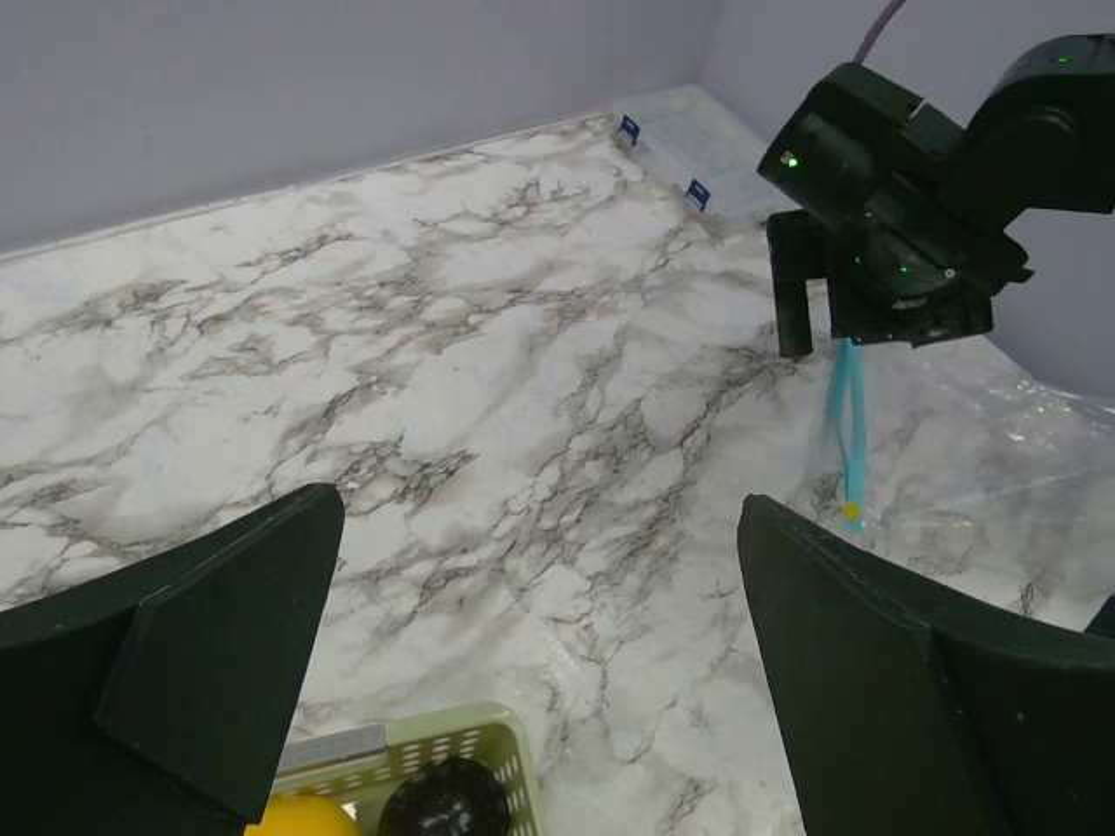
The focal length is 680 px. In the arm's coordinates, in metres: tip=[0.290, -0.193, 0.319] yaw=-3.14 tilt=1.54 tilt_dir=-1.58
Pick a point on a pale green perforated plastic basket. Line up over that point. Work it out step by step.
Pale green perforated plastic basket: at (354, 767)
Where the gripper would land: (447, 760)
Gap right in the image ≈ -0.045 m
Gap up in the image ≈ -0.006 m
Image right, in the arm's axes = (cos(yaw), sin(yaw)) = (cos(-3.14), sin(-3.14)) = (-1.000, -0.002)
Image up, in the arm's axes = (-sin(yaw), cos(yaw)) = (0.002, -1.000)
Move = gap right × image right + gap up × image up = -0.045 × (-1.000, -0.002) + (-0.006) × (0.002, -1.000) = (0.045, 0.006) m
Target = tip + move = (0.290, -0.193) + (0.045, 0.006) = (0.335, -0.187) m
Length of the move = √(0.045² + 0.006²) = 0.045 m
Lined up already (within 0.02 m)? 0.045 ≥ 0.02, so no
